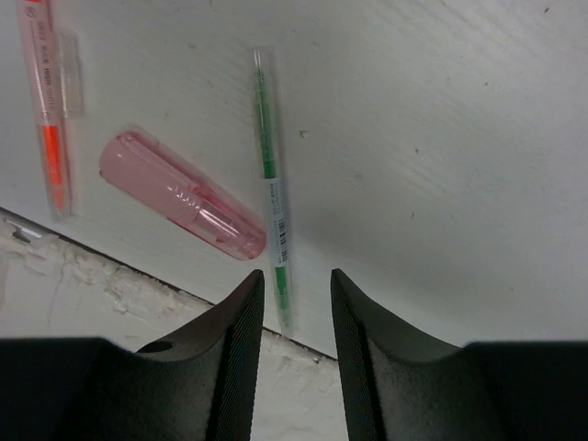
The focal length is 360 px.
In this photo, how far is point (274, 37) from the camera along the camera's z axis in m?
0.14

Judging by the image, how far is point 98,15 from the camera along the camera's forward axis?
142mm

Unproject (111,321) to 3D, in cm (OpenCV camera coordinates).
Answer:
(-11.6, 5.8, 21.8)

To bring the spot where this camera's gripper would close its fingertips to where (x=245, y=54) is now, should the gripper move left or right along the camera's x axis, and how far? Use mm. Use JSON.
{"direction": "left", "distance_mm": 21}

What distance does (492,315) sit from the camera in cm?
20.0

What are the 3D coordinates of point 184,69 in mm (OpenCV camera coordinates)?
(-49, -66, 150)

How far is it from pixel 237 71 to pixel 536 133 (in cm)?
12.8

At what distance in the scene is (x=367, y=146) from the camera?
16.0 centimetres

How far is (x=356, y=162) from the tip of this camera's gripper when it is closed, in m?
0.06

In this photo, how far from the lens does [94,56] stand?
0.15 m

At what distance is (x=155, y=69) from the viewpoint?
0.495 feet

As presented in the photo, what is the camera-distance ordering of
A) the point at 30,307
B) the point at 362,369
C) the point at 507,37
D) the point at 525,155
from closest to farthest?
the point at 362,369 → the point at 507,37 → the point at 525,155 → the point at 30,307

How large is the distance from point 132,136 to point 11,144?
64 millimetres

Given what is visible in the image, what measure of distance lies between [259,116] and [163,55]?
46 millimetres

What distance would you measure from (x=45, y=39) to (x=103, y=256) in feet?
0.35

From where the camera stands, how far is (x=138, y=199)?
0.17 m

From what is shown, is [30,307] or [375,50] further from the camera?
[30,307]

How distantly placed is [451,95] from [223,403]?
141 millimetres

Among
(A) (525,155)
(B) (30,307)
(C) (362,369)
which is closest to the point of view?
(C) (362,369)

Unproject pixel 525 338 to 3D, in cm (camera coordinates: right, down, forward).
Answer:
(13.0, 6.5, 20.6)

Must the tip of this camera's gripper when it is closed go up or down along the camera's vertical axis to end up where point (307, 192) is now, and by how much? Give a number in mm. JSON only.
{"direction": "up", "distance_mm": 34}

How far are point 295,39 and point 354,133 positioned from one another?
0.147 feet

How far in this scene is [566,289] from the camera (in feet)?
0.62

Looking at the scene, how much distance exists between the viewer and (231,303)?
0.10 metres

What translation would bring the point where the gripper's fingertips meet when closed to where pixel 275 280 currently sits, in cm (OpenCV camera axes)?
(-1.3, 1.2, 4.9)

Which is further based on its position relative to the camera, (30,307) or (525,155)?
(30,307)
